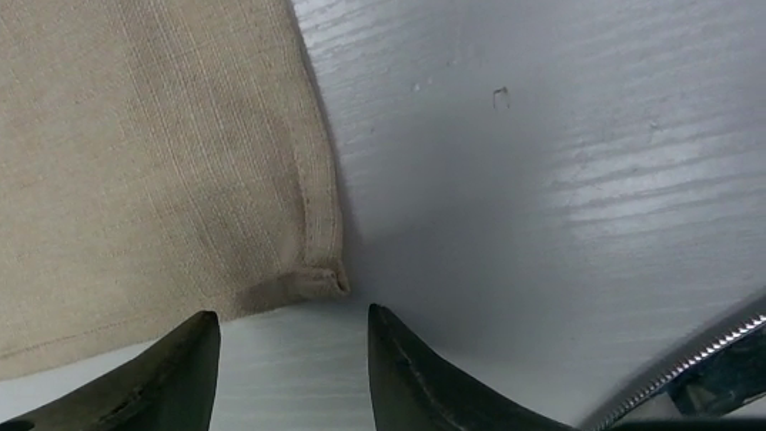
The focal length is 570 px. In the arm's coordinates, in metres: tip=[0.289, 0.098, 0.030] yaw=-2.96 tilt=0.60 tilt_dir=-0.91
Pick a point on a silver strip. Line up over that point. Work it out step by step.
Silver strip: pixel (696, 363)
Going straight down, the gripper lands at: (302, 309)
Offset right in the image ≈ 0.097 m
Offset up in the image ≈ 0.000 m
Image right, in the arm's axes = (cos(yaw), sin(yaw)) = (cos(-2.96), sin(-2.96)) = (-0.984, -0.181)
Image up, in the arm's axes = (-sin(yaw), cos(yaw)) = (0.181, -0.984)
Move = offset right × image right + offset up × image up = 0.097 × (-0.984, -0.181) + 0.000 × (0.181, -0.984) = (-0.095, -0.018) m
Target = tip + move = (0.289, 0.098) + (-0.095, -0.018) = (0.194, 0.080) m
Distance to move = √((-0.095)² + (-0.018)²) = 0.097 m
Lined up before moving (within 0.02 m)? 0.097 ≥ 0.02, so no
